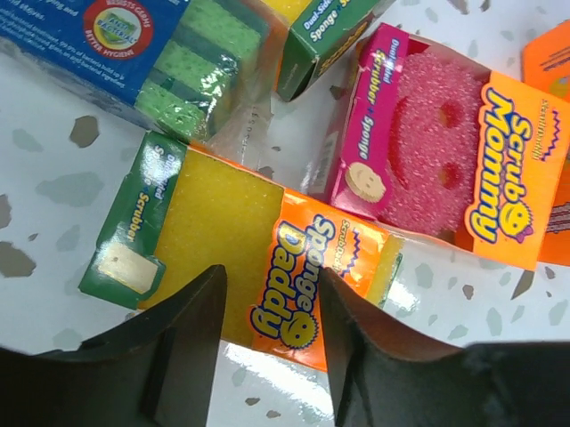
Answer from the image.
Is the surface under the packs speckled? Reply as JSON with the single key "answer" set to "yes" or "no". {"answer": "yes"}
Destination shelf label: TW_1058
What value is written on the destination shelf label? The destination shelf label reads TW_1058.
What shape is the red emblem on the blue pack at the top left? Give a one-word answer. Circle
how far ahead of the gripper tips is the blue pack at (107, 36) along its axis
Tell me briefly. I'd say 56 mm.
Tell me how far the end effector's fingertips are from the magenta Scrub Mommy pack at (427, 169). Use a full sentence. The fingertips are 103 mm from the magenta Scrub Mommy pack at (427, 169).
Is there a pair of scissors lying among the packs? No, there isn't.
Left or right: where is the blue pack at (107, 36) relative to the jaws? Tell me briefly. Confirmed: left.
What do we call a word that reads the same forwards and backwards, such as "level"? A word that reads the same in both directions is called a palindrome.
